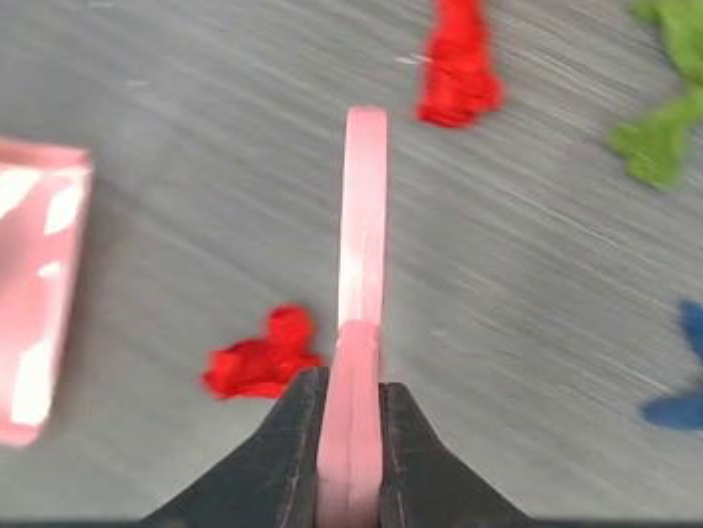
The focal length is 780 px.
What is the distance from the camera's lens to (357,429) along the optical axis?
0.109 metres

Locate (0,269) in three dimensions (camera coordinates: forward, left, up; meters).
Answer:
(0.403, 0.180, -0.003)

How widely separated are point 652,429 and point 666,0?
0.690 feet

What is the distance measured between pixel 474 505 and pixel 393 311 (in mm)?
306

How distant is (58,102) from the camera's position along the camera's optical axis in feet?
1.466

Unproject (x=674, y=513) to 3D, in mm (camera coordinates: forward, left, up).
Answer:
(350, -149, -115)

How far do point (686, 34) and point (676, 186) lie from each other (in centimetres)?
7.4

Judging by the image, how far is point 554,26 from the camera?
1.338 ft

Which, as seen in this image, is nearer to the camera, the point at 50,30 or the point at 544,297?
the point at 544,297

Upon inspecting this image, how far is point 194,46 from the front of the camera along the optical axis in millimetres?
440

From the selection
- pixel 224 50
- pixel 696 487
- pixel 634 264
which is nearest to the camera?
pixel 696 487

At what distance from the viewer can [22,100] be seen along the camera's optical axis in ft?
1.480

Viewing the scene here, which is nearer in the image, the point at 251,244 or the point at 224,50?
the point at 251,244

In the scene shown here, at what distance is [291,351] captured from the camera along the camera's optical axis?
0.387 metres

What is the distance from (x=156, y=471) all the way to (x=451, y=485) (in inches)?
13.08

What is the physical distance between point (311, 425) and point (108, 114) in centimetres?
36.6

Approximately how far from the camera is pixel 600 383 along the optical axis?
14.45 inches

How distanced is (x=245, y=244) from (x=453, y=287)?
110 millimetres

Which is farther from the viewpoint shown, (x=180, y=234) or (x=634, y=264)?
(x=180, y=234)

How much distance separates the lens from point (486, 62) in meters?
0.394

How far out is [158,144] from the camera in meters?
0.431

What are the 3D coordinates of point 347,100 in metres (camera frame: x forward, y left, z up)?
(0.418, 0.002, 0.086)

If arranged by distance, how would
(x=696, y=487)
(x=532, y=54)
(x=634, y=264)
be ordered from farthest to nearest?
(x=532, y=54) → (x=634, y=264) → (x=696, y=487)
